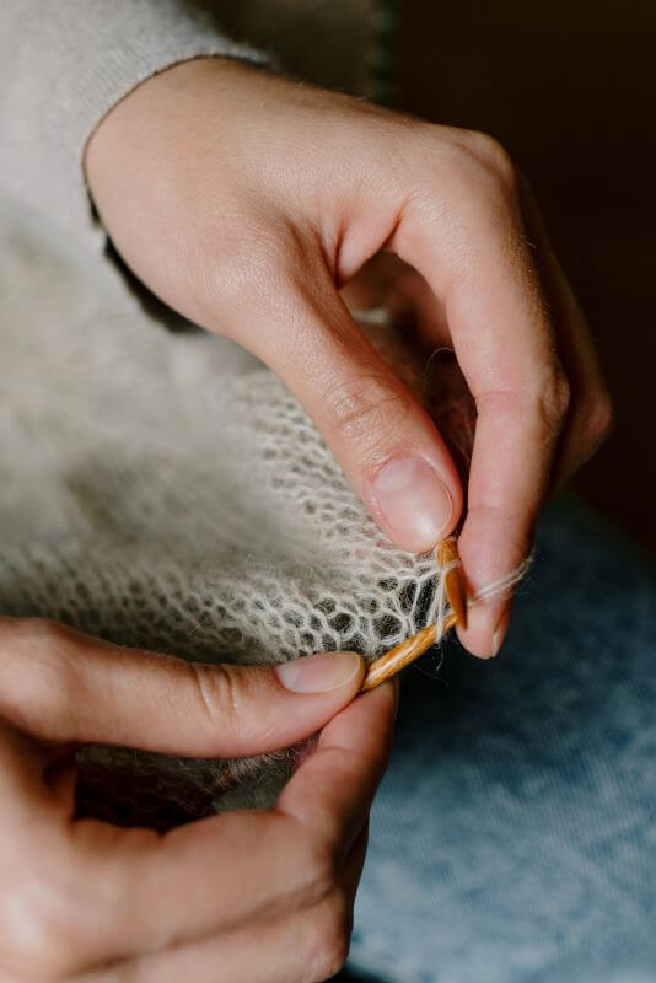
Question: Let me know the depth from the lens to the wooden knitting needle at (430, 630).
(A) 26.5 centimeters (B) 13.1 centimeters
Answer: (A)

